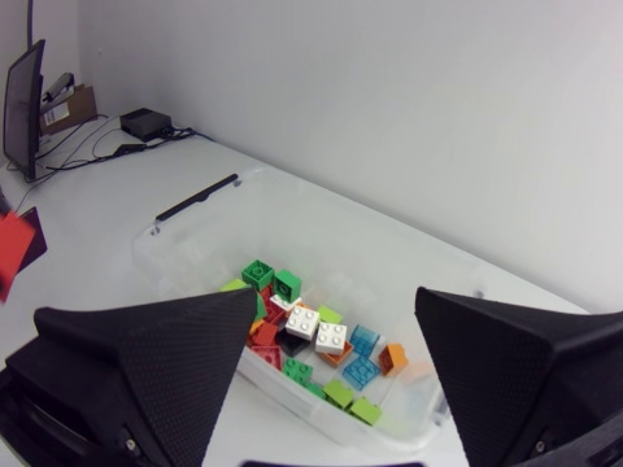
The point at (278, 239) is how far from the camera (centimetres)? 36.9 centimetres
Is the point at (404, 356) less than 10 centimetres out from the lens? No
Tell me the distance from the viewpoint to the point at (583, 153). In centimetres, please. 30.2 centimetres
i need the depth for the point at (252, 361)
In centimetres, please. 16.2 centimetres
